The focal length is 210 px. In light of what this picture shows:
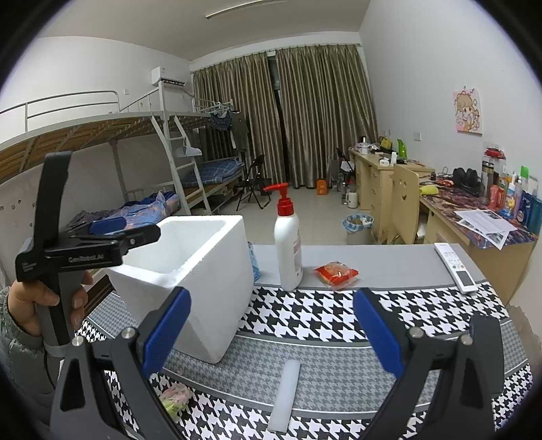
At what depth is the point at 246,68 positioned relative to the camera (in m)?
2.984

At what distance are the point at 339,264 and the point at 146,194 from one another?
2.680 metres

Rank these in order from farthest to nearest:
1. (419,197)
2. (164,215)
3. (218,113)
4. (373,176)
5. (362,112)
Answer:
(362,112) → (218,113) → (373,176) → (164,215) → (419,197)

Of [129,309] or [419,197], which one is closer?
[129,309]

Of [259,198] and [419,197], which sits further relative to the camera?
[259,198]

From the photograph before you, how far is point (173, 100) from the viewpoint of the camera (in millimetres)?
2926

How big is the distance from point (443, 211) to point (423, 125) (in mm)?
1450

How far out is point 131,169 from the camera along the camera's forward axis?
230.1 centimetres

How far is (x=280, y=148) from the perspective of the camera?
11.856ft

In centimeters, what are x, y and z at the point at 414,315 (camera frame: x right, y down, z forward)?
(24.4, 14.5, 27.2)

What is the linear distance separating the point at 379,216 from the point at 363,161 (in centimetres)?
90.1

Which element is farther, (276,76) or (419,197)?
(276,76)

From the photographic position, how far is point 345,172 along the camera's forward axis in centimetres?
290.8

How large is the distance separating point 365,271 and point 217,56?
4554mm

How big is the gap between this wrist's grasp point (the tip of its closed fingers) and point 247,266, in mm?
226

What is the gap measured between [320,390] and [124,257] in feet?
1.118

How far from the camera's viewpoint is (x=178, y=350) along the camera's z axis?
0.272 metres

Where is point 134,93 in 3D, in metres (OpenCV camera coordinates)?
(-2.014, -2.026, 2.050)

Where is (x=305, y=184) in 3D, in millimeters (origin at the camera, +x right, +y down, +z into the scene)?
(637, -853, 3794)

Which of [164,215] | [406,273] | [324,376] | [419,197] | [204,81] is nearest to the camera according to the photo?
[324,376]

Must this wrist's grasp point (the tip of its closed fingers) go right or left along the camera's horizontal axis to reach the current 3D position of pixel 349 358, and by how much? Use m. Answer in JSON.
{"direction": "right", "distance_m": 0.108}

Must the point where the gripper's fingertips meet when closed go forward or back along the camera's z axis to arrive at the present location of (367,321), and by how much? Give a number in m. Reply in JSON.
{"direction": "back", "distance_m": 0.039}

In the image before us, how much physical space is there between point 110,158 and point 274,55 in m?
3.234

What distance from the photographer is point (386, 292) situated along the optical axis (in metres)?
0.338

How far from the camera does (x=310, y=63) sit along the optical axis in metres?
2.741

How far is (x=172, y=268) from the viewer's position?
1.203 ft

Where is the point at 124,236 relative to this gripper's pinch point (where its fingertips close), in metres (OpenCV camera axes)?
(-0.130, -0.032, 0.020)
